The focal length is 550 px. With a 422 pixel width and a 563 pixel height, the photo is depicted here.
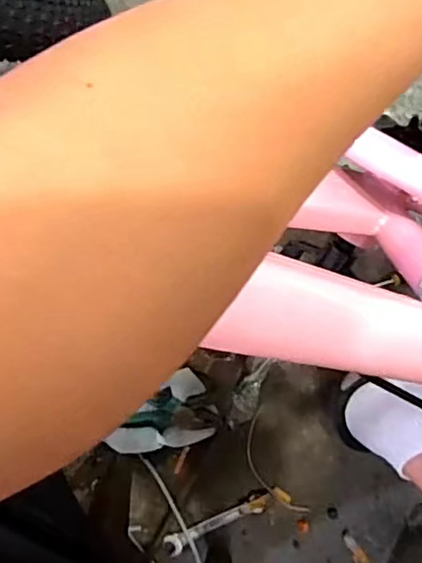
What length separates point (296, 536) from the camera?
773 mm

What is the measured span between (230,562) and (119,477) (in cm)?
21.0

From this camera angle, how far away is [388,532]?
2.523ft

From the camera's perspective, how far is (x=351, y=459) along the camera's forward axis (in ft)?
2.497

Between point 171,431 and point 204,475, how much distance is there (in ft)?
0.241

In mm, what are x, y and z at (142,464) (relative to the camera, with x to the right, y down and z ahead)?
(-91, 230, 750)

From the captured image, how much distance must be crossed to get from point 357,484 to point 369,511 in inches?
1.40

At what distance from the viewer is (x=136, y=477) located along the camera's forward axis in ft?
2.505

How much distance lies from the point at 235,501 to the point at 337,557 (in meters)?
0.138

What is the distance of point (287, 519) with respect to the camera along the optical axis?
76.7 centimetres

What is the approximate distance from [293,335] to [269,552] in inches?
24.58

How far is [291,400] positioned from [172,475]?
0.587 feet

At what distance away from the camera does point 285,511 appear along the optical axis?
2.465ft

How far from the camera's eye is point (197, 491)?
76.2cm

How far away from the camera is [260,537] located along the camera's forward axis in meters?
0.773

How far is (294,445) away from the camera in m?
0.744

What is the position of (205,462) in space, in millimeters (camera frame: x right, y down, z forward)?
(-10, 225, 748)

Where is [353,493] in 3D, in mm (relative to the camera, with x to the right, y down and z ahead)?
(177, 262, 767)
